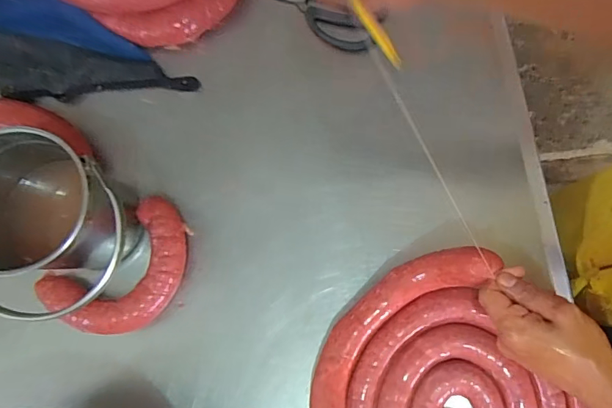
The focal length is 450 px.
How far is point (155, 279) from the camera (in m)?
0.487
